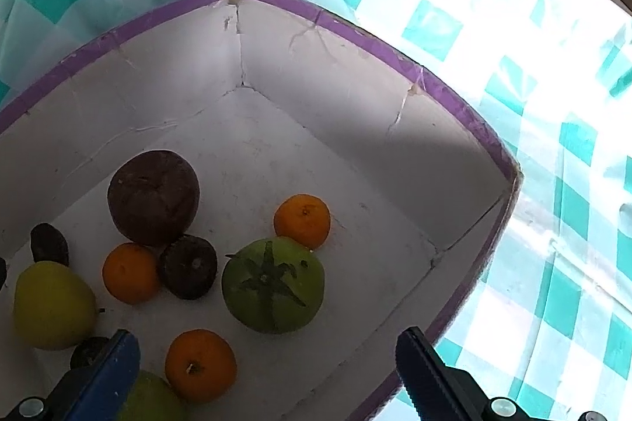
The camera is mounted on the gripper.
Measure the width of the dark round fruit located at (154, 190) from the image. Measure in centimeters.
It's about 6.5 centimeters across.
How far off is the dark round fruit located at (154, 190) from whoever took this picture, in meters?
Roughly 0.225 meters from the viewpoint.
